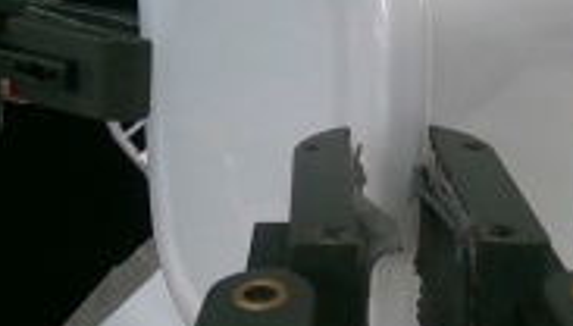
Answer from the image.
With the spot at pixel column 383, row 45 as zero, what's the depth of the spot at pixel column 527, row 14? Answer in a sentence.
Compared with the spot at pixel column 383, row 45, the spot at pixel column 527, row 14 is farther from the lens by 0.039 m.
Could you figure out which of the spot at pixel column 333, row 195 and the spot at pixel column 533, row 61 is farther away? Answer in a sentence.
Given the spot at pixel column 333, row 195 and the spot at pixel column 533, row 61, the farther one from the lens is the spot at pixel column 533, row 61.
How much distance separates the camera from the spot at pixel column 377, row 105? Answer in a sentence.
From the lens, the spot at pixel column 377, row 105 is about 0.125 m away.
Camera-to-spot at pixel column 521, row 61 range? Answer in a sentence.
From the lens, the spot at pixel column 521, row 61 is about 0.160 m away.
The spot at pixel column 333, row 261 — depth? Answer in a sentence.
The range from the camera to the spot at pixel column 333, row 261 is 0.078 m.
